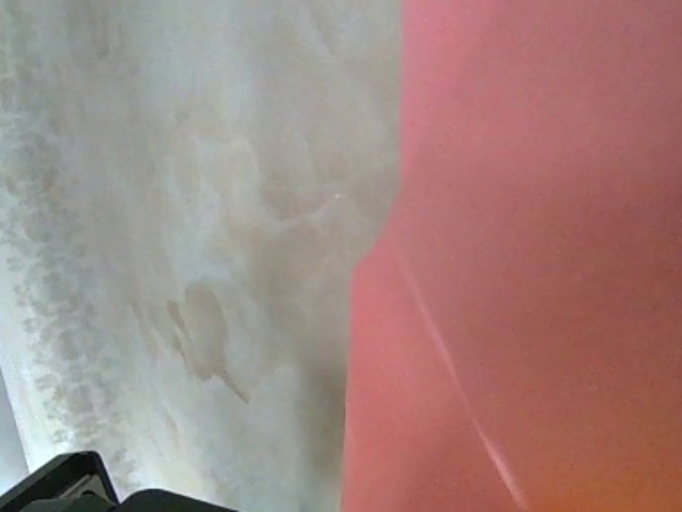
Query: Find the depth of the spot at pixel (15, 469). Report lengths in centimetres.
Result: 70.3 cm
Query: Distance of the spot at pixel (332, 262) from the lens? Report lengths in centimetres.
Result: 11.6 cm
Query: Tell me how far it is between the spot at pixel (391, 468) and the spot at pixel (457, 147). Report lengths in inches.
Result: 1.9 in
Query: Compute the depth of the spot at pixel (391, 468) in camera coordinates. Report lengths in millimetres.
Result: 99 mm
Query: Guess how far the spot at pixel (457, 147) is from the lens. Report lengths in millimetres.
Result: 78 mm
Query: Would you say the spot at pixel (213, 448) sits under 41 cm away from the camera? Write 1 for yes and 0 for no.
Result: 1
